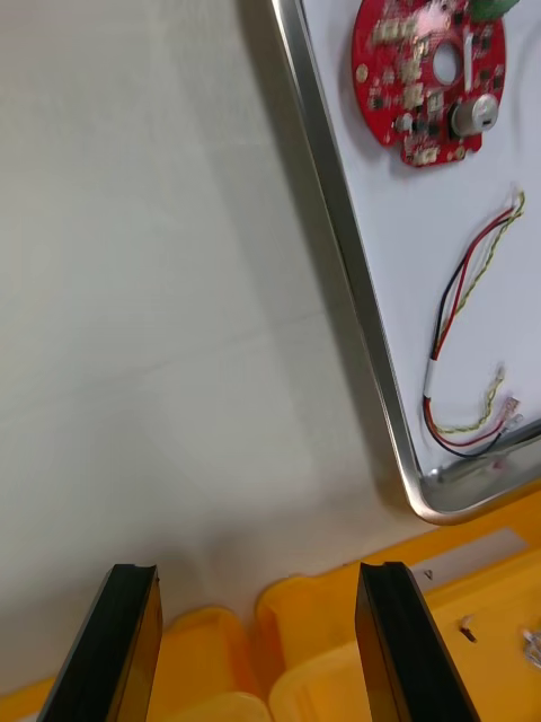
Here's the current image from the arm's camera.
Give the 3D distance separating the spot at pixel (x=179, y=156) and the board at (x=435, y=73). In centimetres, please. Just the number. 13.1
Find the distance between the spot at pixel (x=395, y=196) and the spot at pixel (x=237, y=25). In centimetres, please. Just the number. 11.2
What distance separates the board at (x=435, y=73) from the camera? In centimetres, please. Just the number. 21.5
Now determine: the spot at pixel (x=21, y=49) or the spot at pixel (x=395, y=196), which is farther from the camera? spot at pixel (x=395, y=196)
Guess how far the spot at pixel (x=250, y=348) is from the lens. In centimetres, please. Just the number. 24.8
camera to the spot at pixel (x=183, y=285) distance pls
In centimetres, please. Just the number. 22.9
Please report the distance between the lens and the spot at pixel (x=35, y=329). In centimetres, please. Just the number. 21.9
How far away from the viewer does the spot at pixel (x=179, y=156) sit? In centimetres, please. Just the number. 21.1
